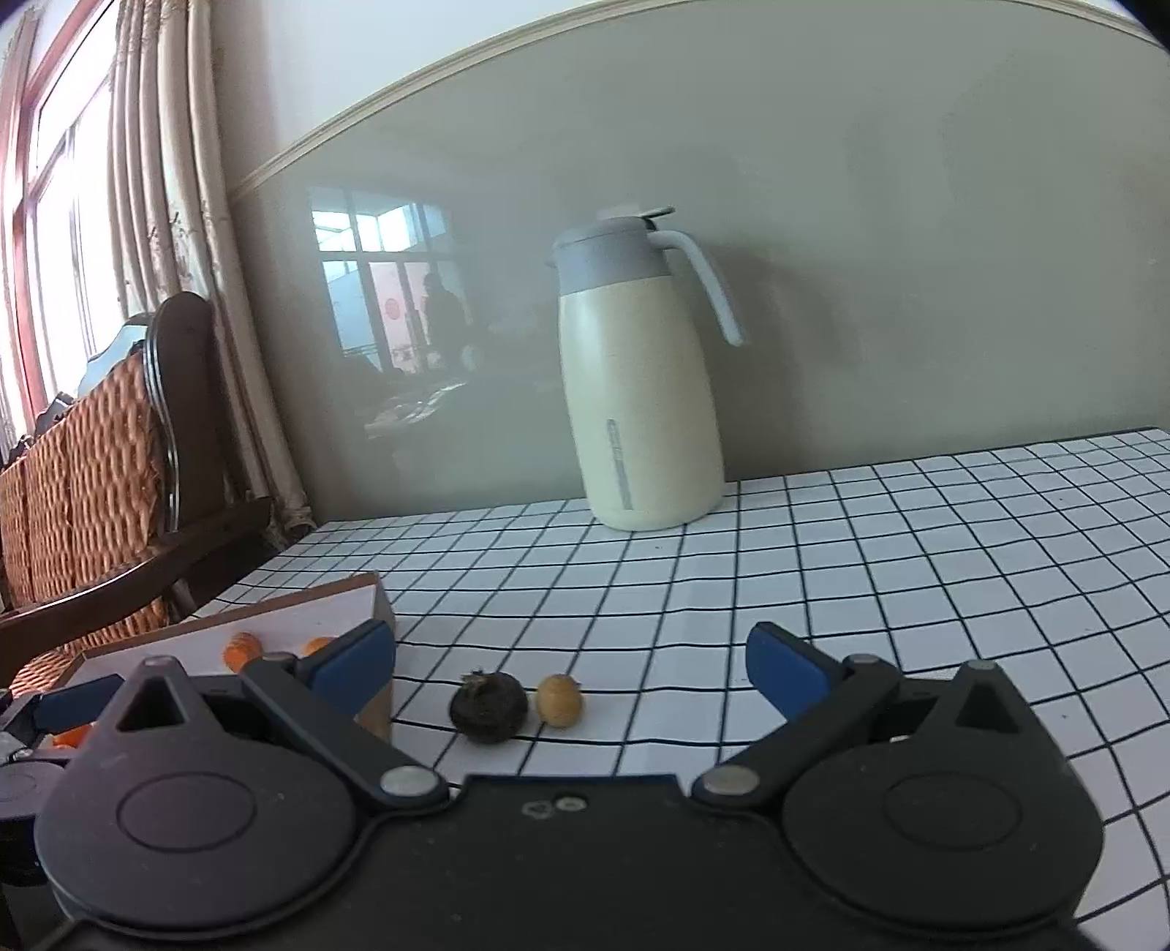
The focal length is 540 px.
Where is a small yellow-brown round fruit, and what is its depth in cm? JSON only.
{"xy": [558, 695], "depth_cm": 26.0}
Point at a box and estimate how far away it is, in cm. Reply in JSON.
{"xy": [330, 609], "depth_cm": 39.5}
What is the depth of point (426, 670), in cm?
34.4
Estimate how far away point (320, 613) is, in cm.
39.4
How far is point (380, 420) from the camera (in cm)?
69.5
